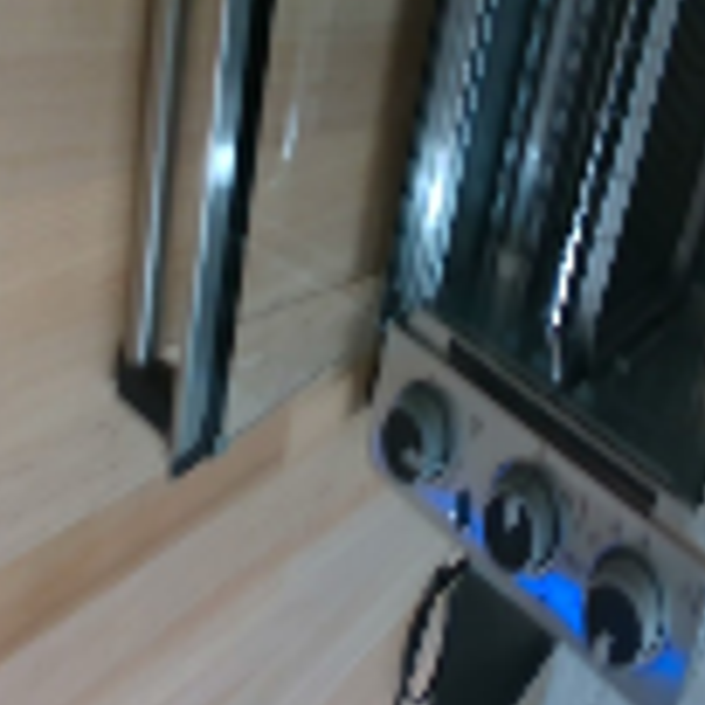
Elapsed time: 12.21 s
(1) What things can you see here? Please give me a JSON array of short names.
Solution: ["toaster oven", "control knobs", "metal bar handle", "glass panel", "light wooden surface", "dark object at the bottom edge"]
(2) Depth reading at the point at (x=224, y=190)?
Solution: 0.305 meters.
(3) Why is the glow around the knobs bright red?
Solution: It isn't red; it's blue.
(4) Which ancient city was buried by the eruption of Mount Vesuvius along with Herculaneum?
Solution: Pompeii
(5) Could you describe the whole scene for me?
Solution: A small oven with a silver control panel sits on a light wooden surface, seen at a tilt and rather blurry. Its glass door seems to be open, with a shiny metal handle on the left, and the dark interior shows metal rails or racks. Blue patches show near the round knobs, and a dark object pokes in at the bottom edge.
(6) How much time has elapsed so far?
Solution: 12.21 s
